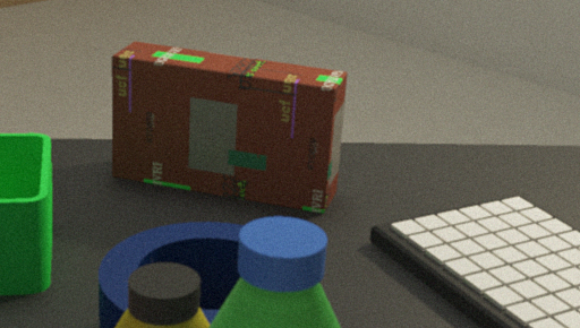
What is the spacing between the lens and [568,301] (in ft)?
1.94

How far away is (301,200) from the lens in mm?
715

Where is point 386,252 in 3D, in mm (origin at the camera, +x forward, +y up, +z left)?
(661, -58, -63)

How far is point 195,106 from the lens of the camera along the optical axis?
2.326 feet

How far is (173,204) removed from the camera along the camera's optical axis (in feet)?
2.34

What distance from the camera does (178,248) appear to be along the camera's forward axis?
564mm

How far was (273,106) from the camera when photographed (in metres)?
0.69

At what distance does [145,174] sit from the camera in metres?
0.74

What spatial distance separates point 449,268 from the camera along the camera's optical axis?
2.037 feet

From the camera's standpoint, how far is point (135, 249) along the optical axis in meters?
0.55
